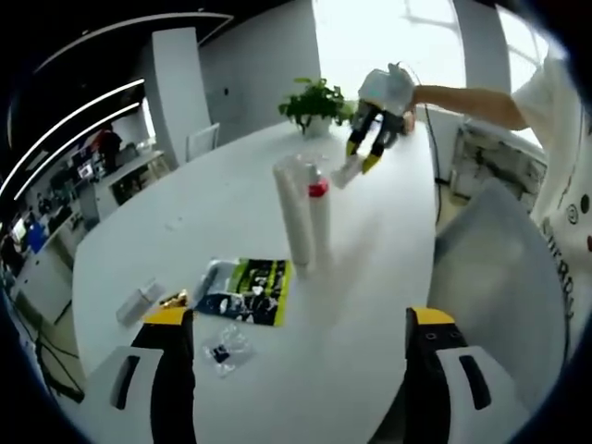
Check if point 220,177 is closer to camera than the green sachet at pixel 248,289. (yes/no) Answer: No
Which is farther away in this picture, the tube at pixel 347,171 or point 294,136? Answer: Point 294,136, it's more distant.
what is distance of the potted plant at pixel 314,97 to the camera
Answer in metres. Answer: It's about 0.854 m away.
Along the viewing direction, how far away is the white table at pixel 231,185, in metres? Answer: About 0.609 m.
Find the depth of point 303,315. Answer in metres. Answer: 0.248 m from the camera.
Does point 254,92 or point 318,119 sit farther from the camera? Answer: Point 254,92, I'd say.
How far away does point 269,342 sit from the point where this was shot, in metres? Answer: 0.219 m, roughly.
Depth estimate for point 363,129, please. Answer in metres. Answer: The depth is 0.310 m.
